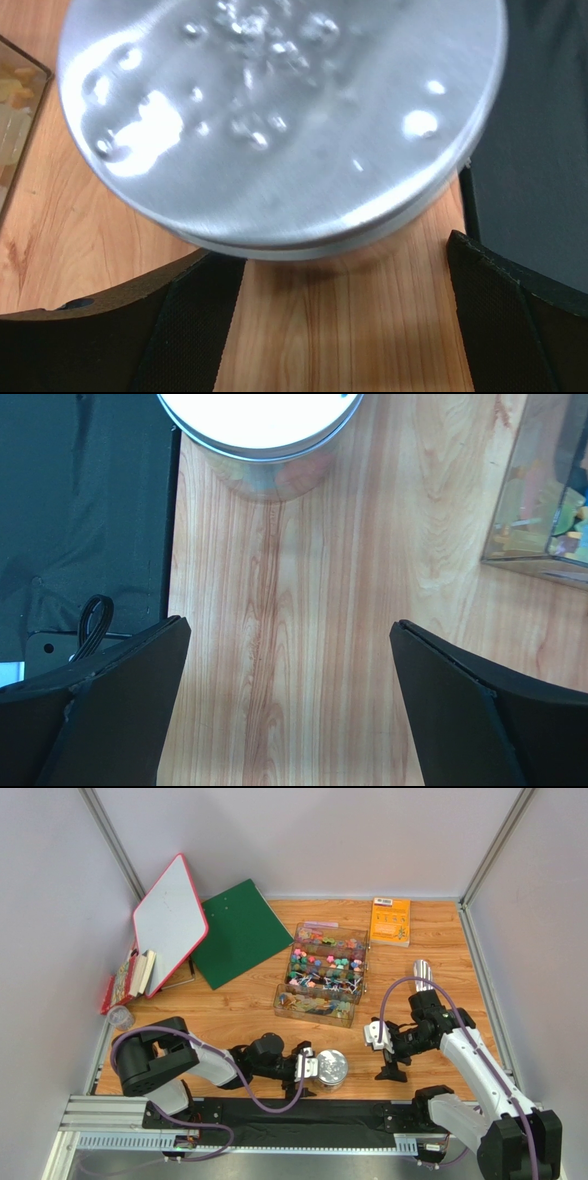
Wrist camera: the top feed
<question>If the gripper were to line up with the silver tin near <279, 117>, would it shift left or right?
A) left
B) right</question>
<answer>A</answer>
